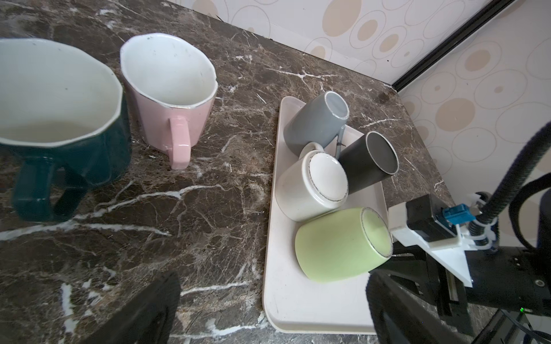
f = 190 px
Q1. Is the white mug at (310, 188) broader than 5 cm? (yes/no)
A1. Yes.

Q2. Up or down in the image: which way must the green mug at (339, 244) move to reach the white mug at (310, 188)?
A2. up

Q3. If someone slid the tray at (298, 300) over to the white mug at (310, 188), would it travel up or down in the frame?
A3. up

